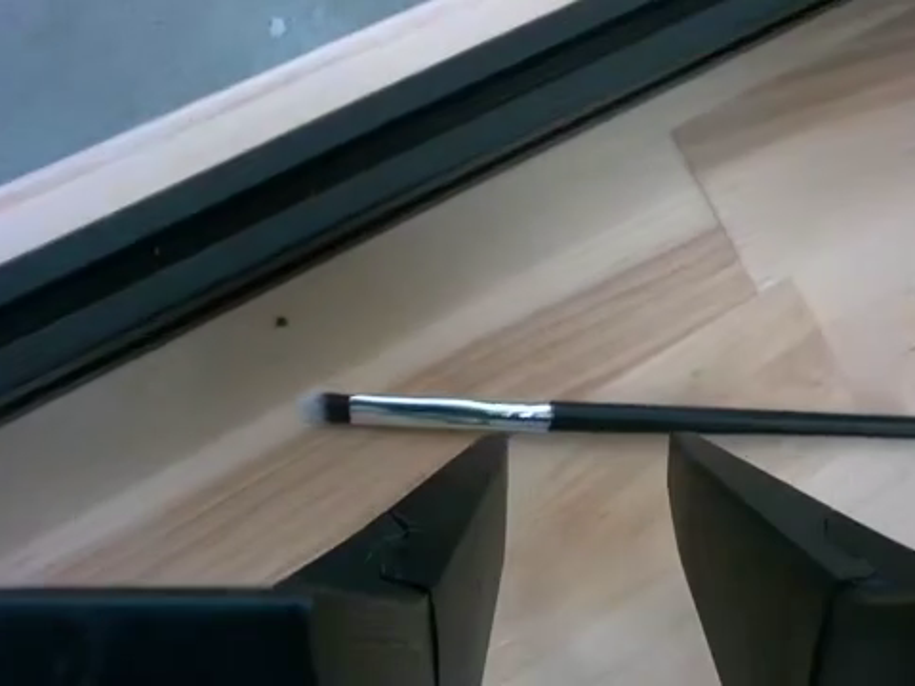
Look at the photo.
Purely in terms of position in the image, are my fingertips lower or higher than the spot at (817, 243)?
lower
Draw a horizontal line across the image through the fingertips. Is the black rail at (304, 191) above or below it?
above
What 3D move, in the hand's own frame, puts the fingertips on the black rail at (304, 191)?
5.5 centimeters left; 4.4 centimeters up; 2.4 centimeters forward
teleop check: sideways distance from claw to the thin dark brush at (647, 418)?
1.4 centimeters right
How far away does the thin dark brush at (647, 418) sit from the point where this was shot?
13.7 centimeters
